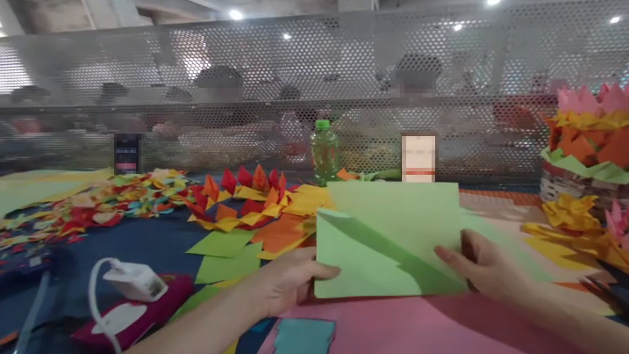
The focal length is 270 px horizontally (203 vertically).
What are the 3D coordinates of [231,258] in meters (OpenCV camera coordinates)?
(-0.118, 0.156, 0.459)

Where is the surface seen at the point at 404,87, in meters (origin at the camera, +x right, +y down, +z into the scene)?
(0.416, -0.548, 1.160)

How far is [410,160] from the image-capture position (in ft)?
1.995

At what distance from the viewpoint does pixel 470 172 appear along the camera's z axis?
0.661 m

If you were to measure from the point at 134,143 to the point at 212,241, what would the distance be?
0.531 meters

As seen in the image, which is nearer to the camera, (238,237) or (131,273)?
(131,273)

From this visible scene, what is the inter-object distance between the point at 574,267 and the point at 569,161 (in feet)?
0.665

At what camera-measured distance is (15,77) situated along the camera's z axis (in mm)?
4116

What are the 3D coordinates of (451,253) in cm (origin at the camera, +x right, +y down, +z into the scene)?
(16.6, 12.0, 32.8)

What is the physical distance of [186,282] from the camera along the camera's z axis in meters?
0.402

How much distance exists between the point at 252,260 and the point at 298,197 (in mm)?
210

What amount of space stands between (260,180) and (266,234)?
0.204 meters

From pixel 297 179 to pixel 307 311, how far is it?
456 millimetres

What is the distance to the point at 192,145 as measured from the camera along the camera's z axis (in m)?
1.031

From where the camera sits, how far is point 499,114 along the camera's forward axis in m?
2.079

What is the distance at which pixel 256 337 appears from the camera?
330 mm

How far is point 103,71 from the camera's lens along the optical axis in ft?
16.206

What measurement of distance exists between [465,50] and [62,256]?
8033mm

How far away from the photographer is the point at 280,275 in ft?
1.027
